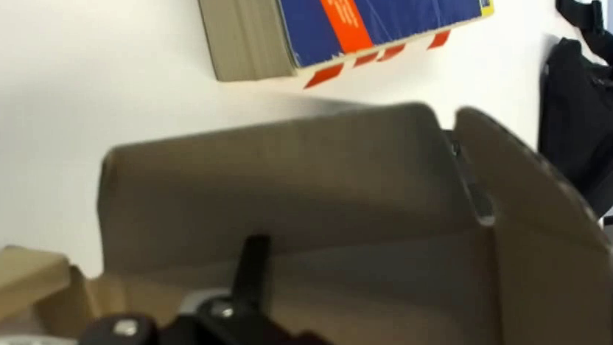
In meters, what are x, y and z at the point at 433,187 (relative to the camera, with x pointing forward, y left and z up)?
(0.157, -0.037, -0.004)

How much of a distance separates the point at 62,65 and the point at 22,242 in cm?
6.8

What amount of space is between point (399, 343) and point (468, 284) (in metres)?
0.027

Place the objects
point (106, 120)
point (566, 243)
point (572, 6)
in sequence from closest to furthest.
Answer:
point (566, 243) < point (106, 120) < point (572, 6)

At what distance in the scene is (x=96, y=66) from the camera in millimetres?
219

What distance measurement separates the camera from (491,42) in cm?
53.9

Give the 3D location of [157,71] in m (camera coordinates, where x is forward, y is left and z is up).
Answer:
(0.241, 0.066, 0.044)

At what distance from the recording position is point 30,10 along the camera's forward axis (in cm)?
19.9

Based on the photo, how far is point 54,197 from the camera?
0.206 metres

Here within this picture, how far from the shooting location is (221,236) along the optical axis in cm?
16.0

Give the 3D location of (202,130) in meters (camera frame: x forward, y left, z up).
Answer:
(0.260, 0.050, 0.020)

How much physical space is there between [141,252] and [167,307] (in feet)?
0.061

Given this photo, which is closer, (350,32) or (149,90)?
(149,90)

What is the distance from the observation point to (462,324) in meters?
0.157

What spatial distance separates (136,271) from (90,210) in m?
0.065

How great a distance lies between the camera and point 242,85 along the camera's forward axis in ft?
0.918

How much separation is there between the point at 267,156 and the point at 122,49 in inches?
4.16

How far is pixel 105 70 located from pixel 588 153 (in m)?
0.623

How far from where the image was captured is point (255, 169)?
0.159 meters

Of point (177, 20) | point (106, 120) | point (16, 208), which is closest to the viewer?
point (16, 208)

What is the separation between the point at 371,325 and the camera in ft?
0.521

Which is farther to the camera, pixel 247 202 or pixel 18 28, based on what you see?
pixel 18 28

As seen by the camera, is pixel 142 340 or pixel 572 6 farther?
pixel 572 6
